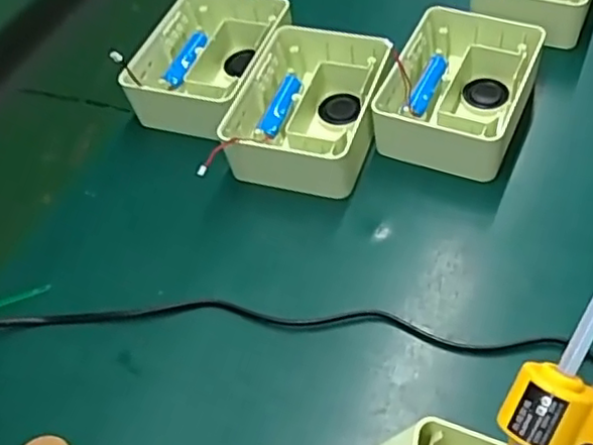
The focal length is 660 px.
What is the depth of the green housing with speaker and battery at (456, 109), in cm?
53.9
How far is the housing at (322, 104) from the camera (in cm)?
54.1
